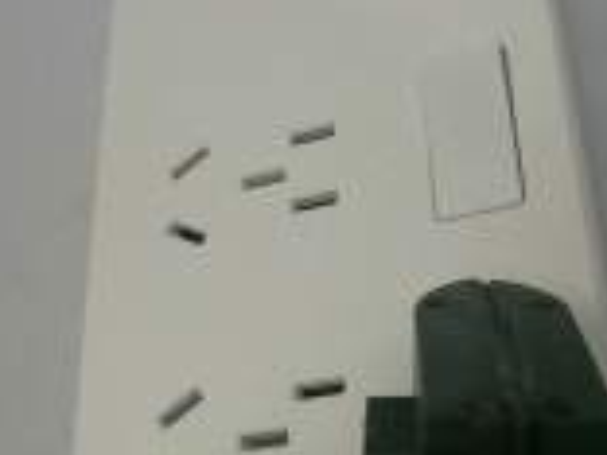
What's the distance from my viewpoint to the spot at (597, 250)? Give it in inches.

4.5 in

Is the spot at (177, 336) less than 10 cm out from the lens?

No

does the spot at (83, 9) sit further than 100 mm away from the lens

Yes

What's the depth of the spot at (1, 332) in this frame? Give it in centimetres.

18.7 cm

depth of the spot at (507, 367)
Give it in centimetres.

8.0 cm

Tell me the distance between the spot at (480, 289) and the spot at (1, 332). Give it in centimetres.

11.6 cm

